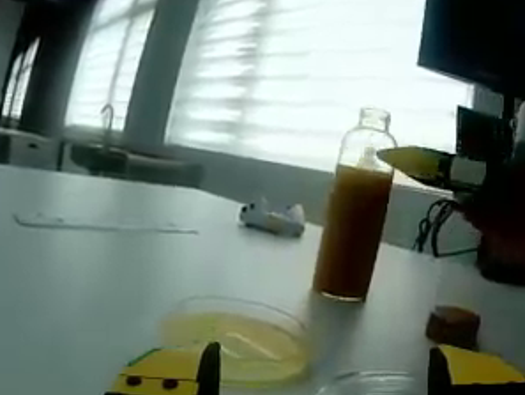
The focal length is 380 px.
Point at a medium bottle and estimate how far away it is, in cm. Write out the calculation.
Position in the image: (356, 211)
Edge pixels: (328, 198), (385, 209)
Size in the image = sqrt((385 - 328)**2 + (209 - 198)**2) = 58 px
Physical size ~ 6.5 cm
Depth = focal length * physical size / size in the image = 380 * 6.5 / 58 = 42.6 cm
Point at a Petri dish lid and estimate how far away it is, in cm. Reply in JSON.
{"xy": [264, 346], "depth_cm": 24.8}
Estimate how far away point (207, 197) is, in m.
1.085
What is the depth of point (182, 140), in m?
2.295
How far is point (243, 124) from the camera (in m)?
1.973
